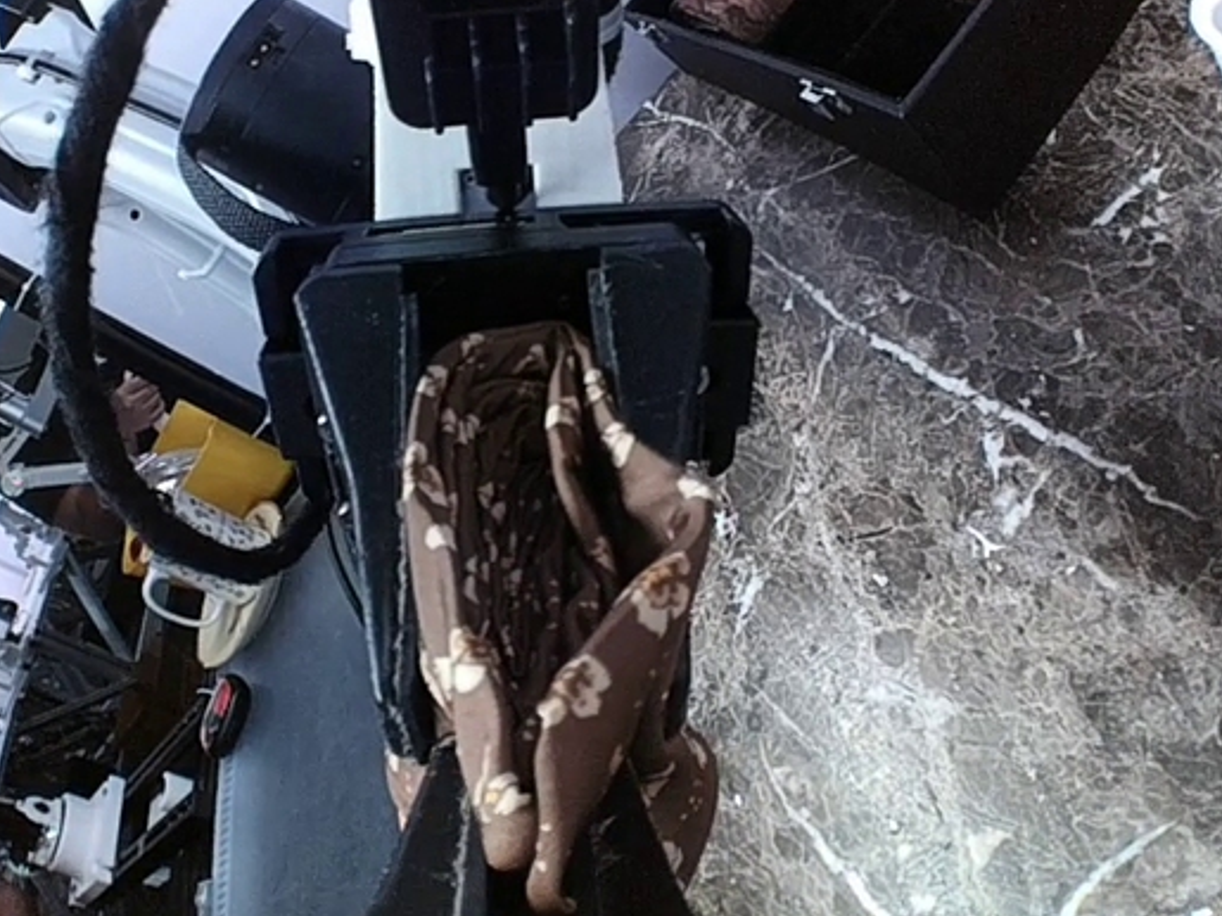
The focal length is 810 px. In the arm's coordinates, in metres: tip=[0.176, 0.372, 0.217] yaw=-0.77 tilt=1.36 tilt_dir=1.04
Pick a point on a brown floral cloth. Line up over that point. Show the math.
Brown floral cloth: at (558, 542)
Where the gripper would land: (1029, 839)
Offset right in the image ≈ 0.012 m (measured parallel to the ground, though from here the point appears left of the landing spot)
Offset up in the image ≈ 0.026 m
Image right, in the arm's axes = (cos(yaw), sin(yaw)) = (cos(-0.77), sin(-0.77)) = (0.718, -0.696)
Image up, in the arm's axes = (-sin(yaw), cos(yaw)) = (0.696, 0.718)
Move = offset right × image right + offset up × image up = 0.012 × (0.718, -0.696) + 0.026 × (0.696, 0.718) = (0.027, 0.010) m
Goal = tip + move = (0.176, 0.372) + (0.027, 0.010) = (0.203, 0.382) m
Length of the move = √(0.027² + 0.010²) = 0.029 m
Lined up already (within 0.02 m)? 0.029 ≥ 0.02, so no
